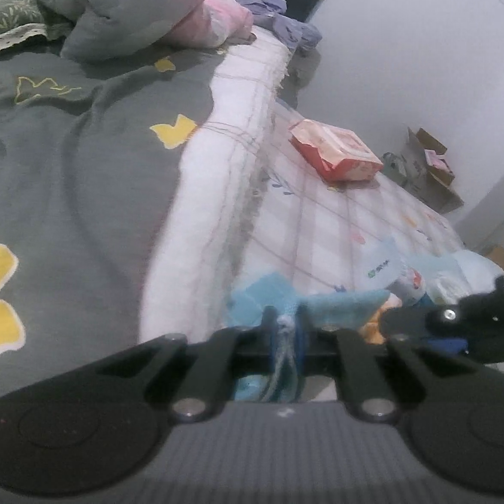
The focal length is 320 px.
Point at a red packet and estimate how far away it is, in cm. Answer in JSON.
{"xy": [334, 152], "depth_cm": 49.3}
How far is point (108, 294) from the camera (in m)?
0.130
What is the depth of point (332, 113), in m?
1.957
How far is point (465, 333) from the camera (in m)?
0.143
